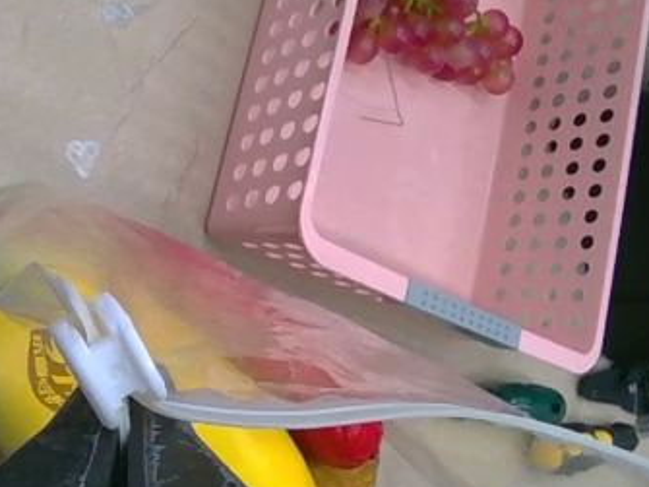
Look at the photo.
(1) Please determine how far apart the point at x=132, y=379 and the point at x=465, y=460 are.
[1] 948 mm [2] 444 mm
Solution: [2]
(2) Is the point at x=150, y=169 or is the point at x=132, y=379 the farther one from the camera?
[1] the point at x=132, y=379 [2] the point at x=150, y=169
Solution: [2]
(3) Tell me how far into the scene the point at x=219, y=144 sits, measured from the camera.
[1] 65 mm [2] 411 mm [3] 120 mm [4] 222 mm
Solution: [2]
